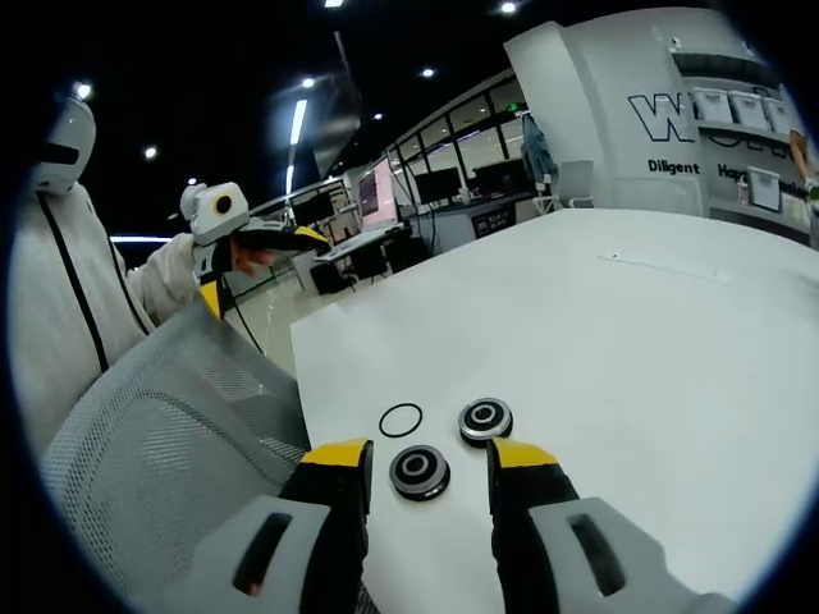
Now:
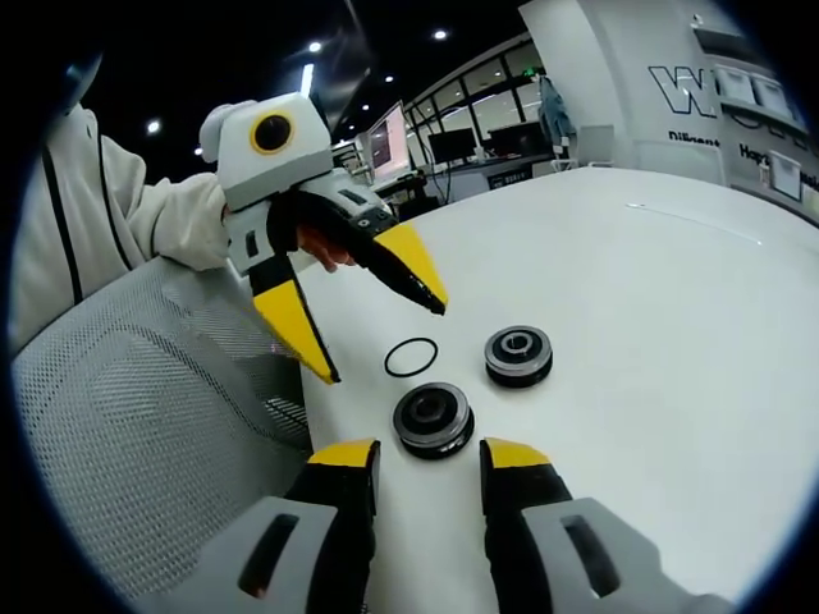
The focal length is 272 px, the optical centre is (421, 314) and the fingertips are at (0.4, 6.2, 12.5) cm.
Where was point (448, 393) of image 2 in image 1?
[430, 453]
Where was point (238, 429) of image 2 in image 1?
[251, 475]
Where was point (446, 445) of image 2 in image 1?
[430, 491]
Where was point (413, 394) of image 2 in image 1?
[403, 455]
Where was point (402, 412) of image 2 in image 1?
[395, 468]
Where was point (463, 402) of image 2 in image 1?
[442, 460]
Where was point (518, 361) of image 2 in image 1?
[485, 428]
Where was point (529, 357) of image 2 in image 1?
[493, 424]
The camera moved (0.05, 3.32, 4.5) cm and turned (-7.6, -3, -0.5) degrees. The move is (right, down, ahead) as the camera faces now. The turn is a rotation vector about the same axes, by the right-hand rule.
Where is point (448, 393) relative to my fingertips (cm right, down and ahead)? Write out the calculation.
Same point in image 1: (430, 453)
Lens distortion: too large to triangulate
Depth by eye ≈ 14.3 cm
Right of the camera ≈ 1.5 cm
Down from the camera ≈ 4.3 cm
Offset = (right, down, depth) - fingertips = (1.5, 4.3, 14.3) - (0.4, 6.2, 12.5) = (1.1, -1.9, 1.8) cm
Would the fingertips close on that exact spot? no
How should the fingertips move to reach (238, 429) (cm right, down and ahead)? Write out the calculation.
Same point in image 1: (251, 475)
Lens distortion: too large to triangulate
Depth by eye ≈ 15.5 cm
Right of the camera ≈ -13.6 cm
Down from the camera ≈ 8.5 cm
Offset = (right, down, depth) - fingertips = (-13.6, 8.5, 15.5) - (0.4, 6.2, 12.5) = (-14.0, 2.3, 3.0) cm
Would the fingertips close on that exact spot? no
